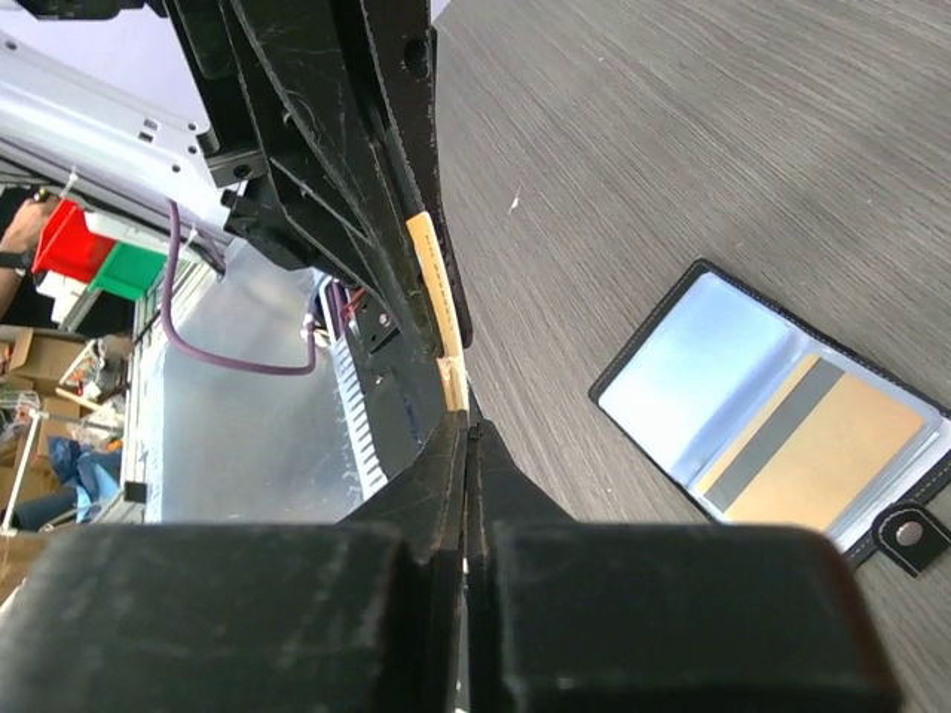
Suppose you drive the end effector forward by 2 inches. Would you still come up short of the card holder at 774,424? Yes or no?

Yes

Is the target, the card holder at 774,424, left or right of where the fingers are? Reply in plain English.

From what I can see, right.

